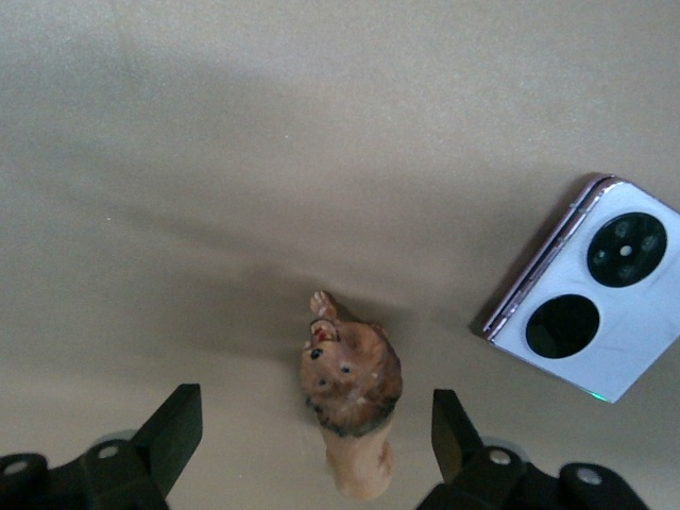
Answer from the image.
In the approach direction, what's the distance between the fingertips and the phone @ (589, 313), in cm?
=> 1.1 centimetres.
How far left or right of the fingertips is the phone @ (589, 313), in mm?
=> Something like 114 millimetres right.
